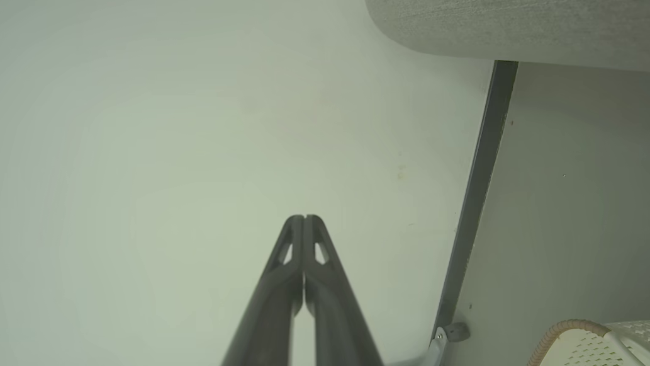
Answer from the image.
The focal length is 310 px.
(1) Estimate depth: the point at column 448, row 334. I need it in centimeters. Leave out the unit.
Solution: 78.2
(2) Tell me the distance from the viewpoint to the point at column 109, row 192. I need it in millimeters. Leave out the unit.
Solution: 529
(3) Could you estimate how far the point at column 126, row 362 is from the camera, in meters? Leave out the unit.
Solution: 0.679
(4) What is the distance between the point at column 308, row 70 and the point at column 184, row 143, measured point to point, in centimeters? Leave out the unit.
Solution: 24.7
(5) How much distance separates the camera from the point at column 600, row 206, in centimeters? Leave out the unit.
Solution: 45.0
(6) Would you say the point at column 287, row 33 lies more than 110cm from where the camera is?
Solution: No.
